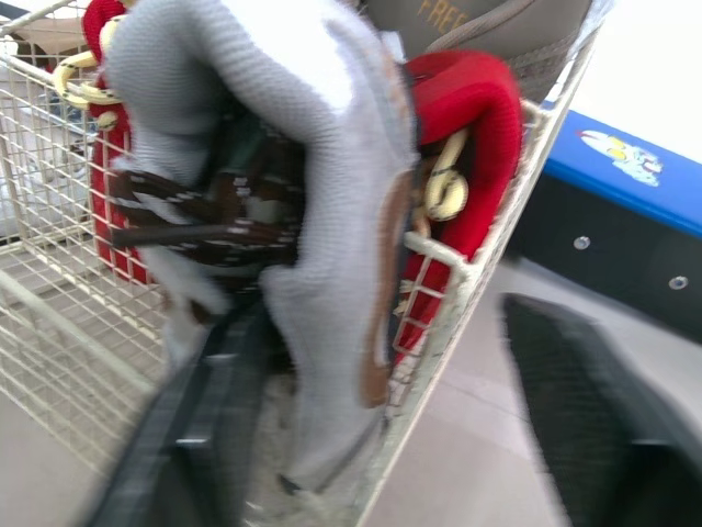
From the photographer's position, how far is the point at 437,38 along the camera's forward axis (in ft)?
0.56

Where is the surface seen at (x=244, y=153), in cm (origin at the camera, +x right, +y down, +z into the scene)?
(-1.9, -2.0, 7.8)

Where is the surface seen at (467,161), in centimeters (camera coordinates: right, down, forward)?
(3.4, -3.0, 12.3)

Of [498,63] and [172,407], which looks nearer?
[172,407]

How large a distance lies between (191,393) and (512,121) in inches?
4.00

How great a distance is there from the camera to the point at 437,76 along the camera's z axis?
12.0cm

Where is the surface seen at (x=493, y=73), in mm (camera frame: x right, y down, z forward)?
(39, -52, 114)

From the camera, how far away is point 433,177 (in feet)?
0.39

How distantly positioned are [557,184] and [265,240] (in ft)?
1.25

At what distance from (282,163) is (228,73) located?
1.7 centimetres

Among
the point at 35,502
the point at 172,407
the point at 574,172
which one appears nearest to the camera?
the point at 172,407

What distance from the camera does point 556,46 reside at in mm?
160

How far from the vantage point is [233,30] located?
61 millimetres

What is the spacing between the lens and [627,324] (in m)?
0.40

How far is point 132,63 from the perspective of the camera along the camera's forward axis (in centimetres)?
6.8

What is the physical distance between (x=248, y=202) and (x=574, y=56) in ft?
0.49

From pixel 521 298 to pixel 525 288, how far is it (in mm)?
337

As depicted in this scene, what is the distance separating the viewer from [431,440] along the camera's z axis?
0.24 metres

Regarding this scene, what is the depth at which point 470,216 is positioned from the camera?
0.12 meters

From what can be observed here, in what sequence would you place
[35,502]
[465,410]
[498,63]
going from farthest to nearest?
1. [465,410]
2. [35,502]
3. [498,63]

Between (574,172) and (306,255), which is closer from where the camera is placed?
(306,255)

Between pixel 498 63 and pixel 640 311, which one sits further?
pixel 640 311
